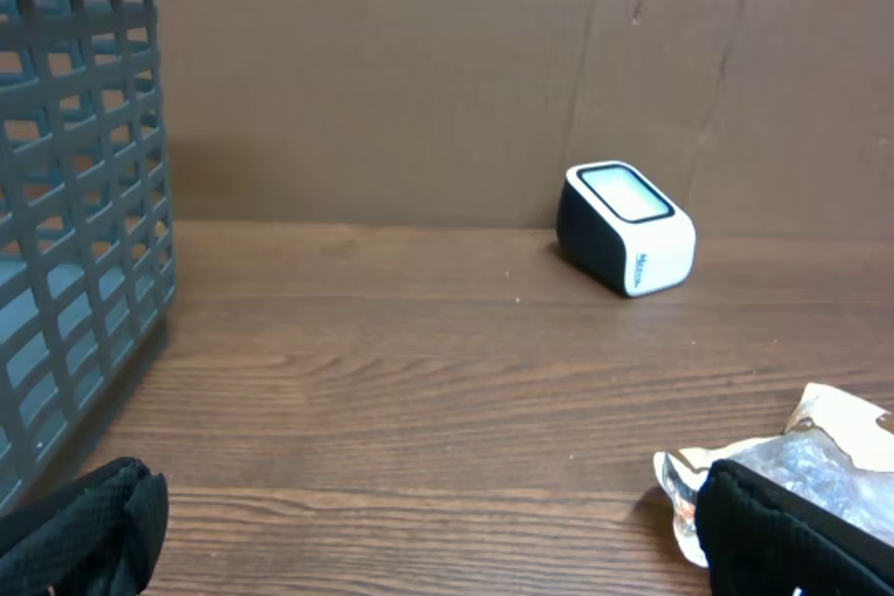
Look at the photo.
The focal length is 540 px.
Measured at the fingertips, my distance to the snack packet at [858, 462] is 306 millimeters.
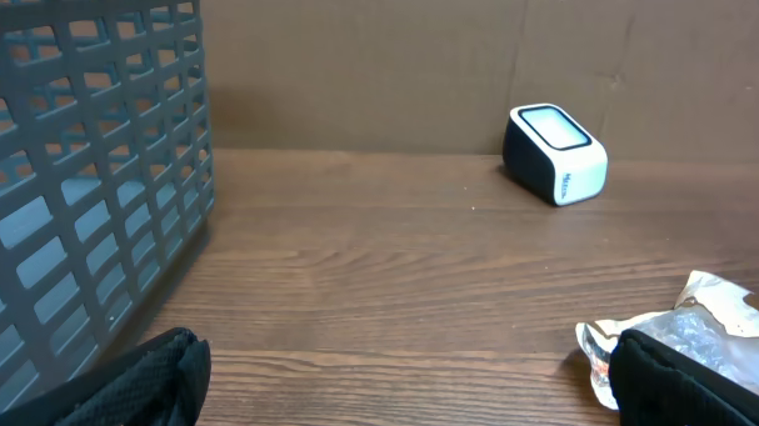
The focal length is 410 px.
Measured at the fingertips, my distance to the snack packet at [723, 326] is 303 millimeters.
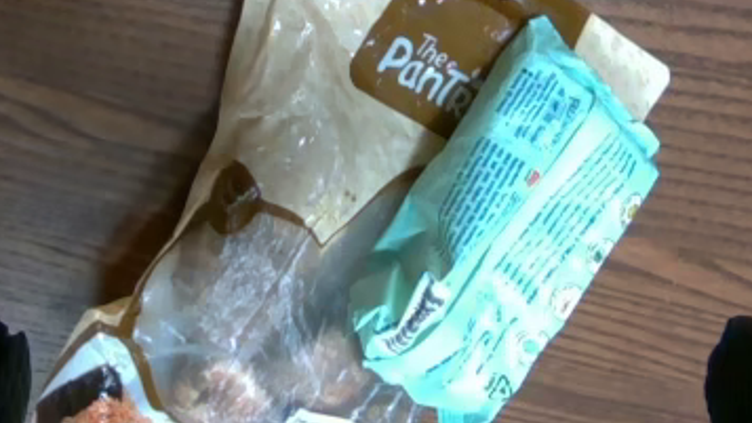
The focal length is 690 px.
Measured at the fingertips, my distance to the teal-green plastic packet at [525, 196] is 132 millimeters.
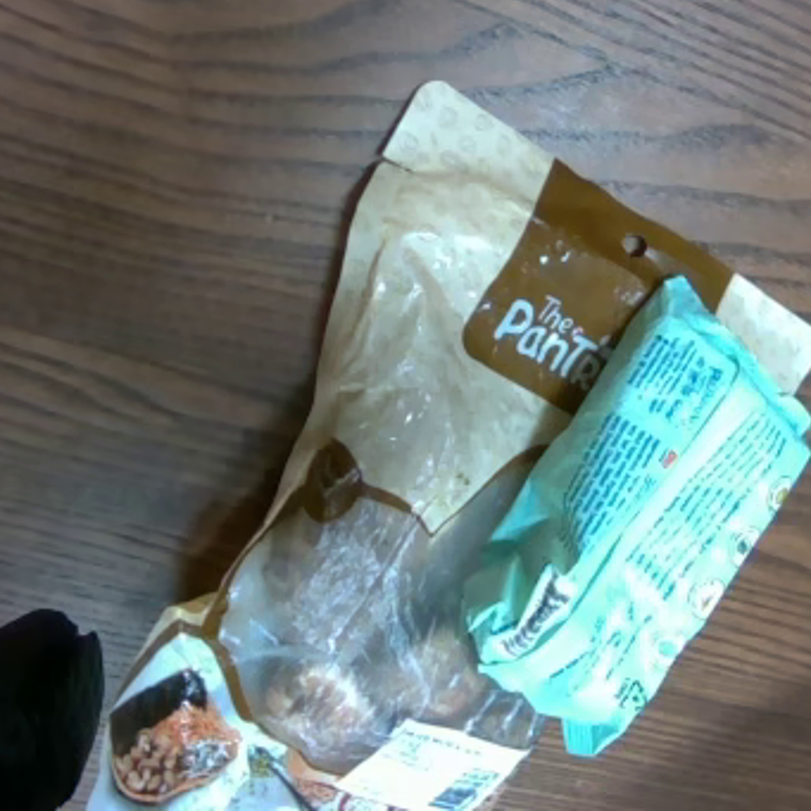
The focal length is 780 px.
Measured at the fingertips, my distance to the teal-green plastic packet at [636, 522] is 129 millimeters.
